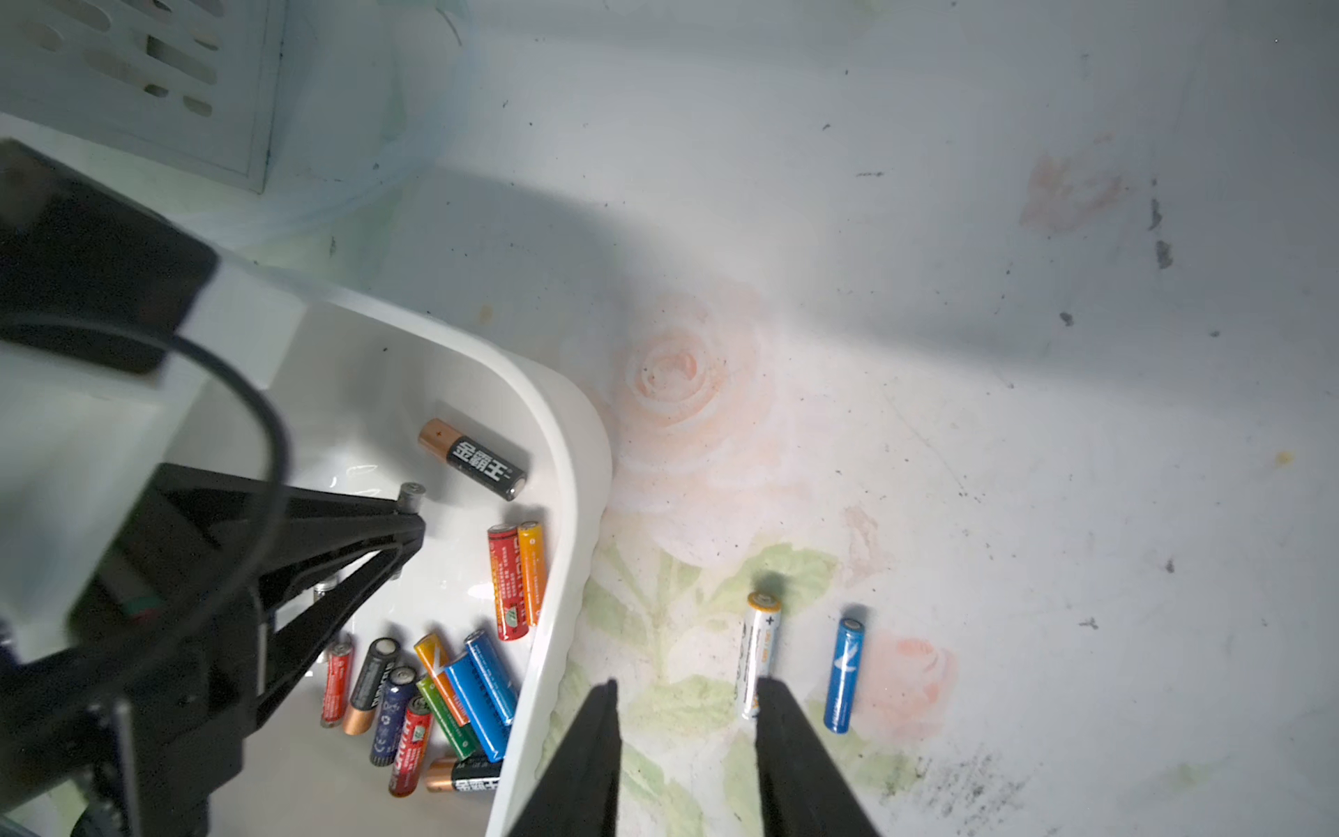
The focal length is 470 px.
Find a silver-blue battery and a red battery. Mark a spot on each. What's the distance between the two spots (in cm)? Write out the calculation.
Silver-blue battery: pixel (848, 629), depth ≈ 18.9 cm
Red battery: pixel (504, 547), depth ≈ 21.3 cm
Offset in the image plane ≈ 14.9 cm
Depth offset = 21.3 - 18.9 = 2.4 cm
Distance = √(offset in the image plane² + depth offset²) = √(14.9² + 2.4²) = 15.1 cm
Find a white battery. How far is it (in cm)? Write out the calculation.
Location: (764, 608)
Edge pixels: (747, 719), (766, 594)
Size in pixels = √((766 - 747)² + (719 - 594)²) = 126 px
Physical size ≈ 5.0 cm
Depth = focal length × physical size / size in pixels = 470 × 5.0 / 126 = 18.7 cm
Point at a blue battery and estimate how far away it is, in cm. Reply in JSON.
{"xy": [462, 675], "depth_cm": 22.6}
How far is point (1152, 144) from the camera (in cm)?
15.6
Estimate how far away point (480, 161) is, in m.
0.206
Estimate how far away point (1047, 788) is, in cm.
18.8
